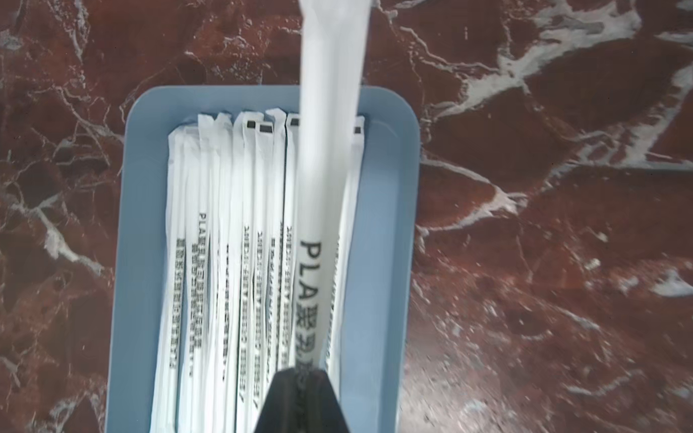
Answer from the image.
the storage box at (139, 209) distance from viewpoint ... 23cm
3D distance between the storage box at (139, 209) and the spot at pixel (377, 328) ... 19cm
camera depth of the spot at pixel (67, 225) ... 26cm
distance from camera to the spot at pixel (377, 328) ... 23cm
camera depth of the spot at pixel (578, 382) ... 22cm
